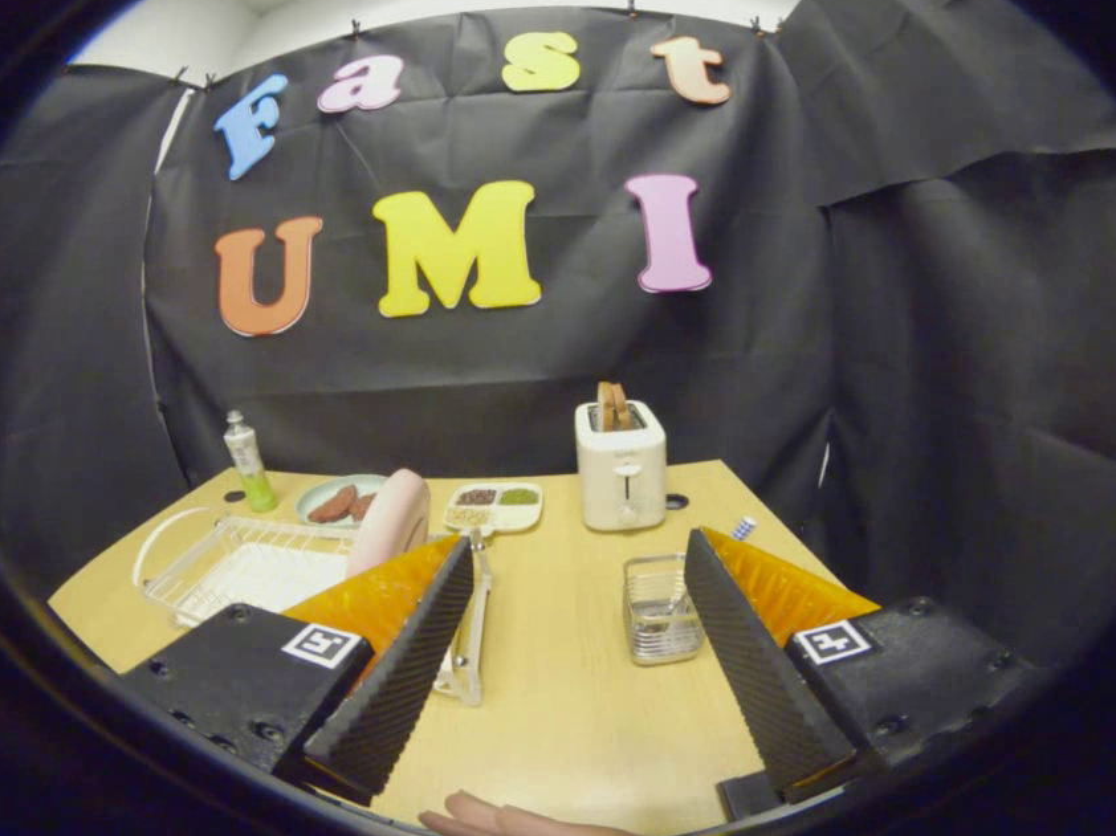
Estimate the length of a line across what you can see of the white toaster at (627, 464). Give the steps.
Physical size ≈ 12.0 cm
Edges: (578, 468), (666, 462)
Size in pixels = √((666 − 578)² + (468 − 462)²) = 88 px
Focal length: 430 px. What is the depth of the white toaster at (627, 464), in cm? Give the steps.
Distance = focal length × physical size / size in pixels = 430 × 12.0 / 88 = 58.6 cm
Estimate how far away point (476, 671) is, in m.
0.297
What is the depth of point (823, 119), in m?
0.723
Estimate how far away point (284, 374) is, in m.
0.801
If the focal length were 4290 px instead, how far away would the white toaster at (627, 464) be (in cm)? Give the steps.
Distance = focal length × physical size / size in pixels = 4290 × 12.0 / 88 = 585.0 cm
